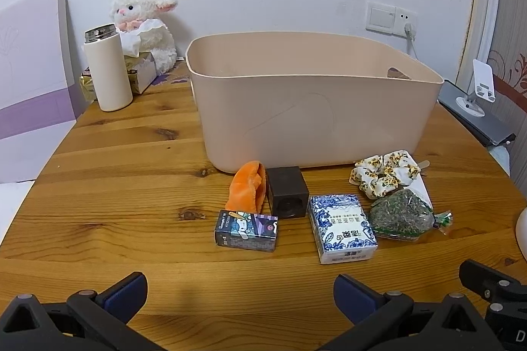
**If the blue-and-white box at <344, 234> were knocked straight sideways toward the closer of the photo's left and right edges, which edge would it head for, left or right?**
right

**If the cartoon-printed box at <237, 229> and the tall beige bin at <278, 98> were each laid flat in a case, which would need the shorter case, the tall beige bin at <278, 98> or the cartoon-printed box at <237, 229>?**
the cartoon-printed box

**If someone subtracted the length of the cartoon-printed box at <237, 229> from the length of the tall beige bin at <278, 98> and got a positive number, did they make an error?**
no

